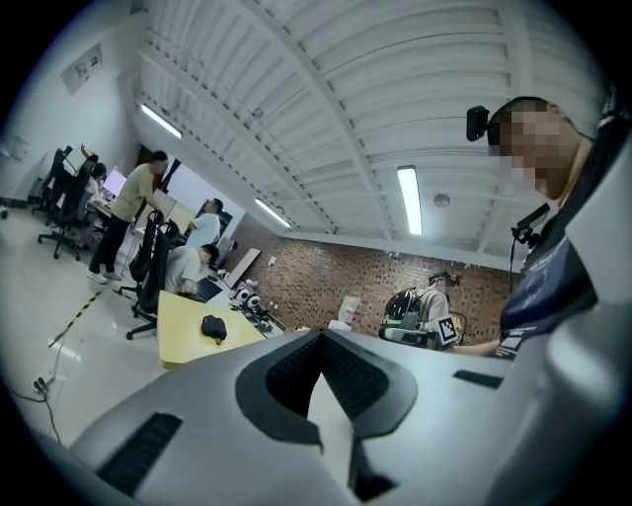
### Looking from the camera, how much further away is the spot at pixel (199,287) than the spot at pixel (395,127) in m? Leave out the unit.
0.25

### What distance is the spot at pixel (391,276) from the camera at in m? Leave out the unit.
2.67

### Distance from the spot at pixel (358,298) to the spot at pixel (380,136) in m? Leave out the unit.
2.56

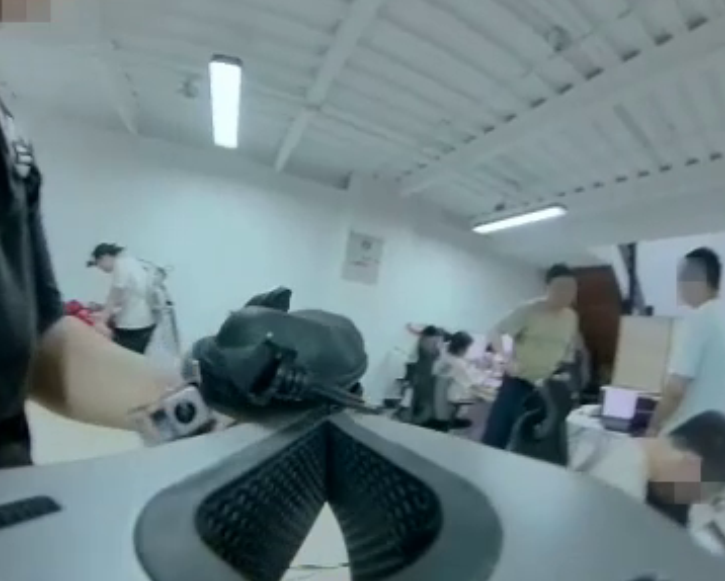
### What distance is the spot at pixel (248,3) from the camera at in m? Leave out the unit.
1.35

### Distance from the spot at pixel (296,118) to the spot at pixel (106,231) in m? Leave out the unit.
2.44

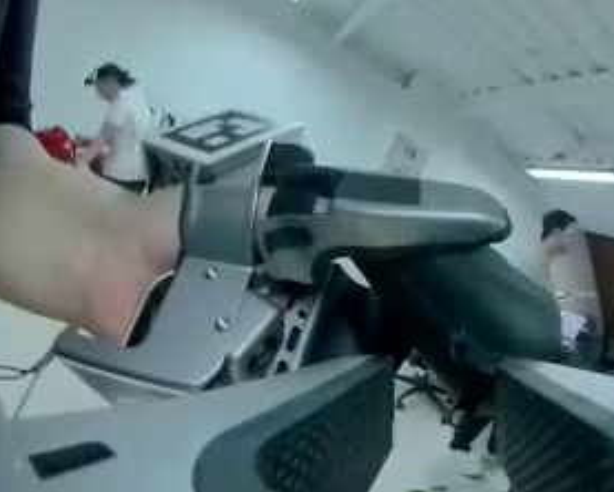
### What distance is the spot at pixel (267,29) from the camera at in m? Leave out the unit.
3.07

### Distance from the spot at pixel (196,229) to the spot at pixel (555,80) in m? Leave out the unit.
3.09

